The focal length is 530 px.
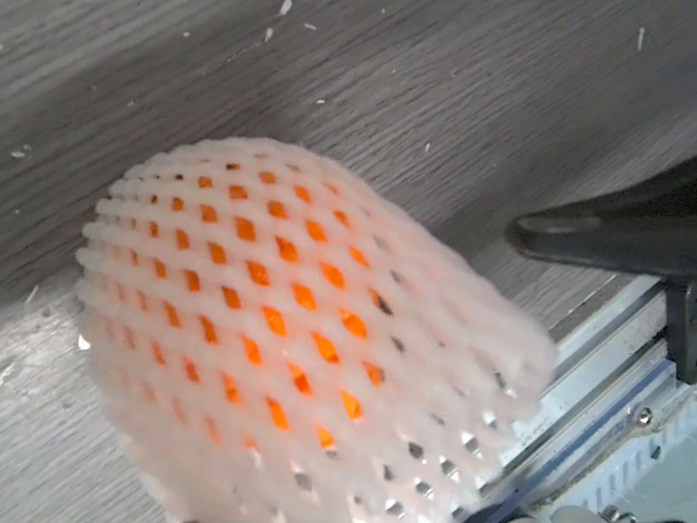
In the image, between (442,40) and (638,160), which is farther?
(638,160)

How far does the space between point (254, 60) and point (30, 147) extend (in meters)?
0.062

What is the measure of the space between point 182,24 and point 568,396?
240mm

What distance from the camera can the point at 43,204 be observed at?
0.118 metres

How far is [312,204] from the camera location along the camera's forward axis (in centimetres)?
10.4

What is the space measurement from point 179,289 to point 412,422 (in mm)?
46

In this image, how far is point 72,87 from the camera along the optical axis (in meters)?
0.116

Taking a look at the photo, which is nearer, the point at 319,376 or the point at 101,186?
the point at 319,376

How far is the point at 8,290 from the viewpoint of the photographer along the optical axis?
0.118 meters

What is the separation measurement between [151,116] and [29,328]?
0.198 ft

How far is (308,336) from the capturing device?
0.290 ft

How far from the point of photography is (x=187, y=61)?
0.431 feet

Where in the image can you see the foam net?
(286, 335)

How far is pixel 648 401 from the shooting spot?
0.326 metres

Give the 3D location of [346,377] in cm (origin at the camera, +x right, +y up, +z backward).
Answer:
(-0.1, -1.7, -8.7)

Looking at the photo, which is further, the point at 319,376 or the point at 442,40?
the point at 442,40

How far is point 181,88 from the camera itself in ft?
0.433

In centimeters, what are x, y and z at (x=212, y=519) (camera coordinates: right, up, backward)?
(-2.2, -3.8, -8.1)
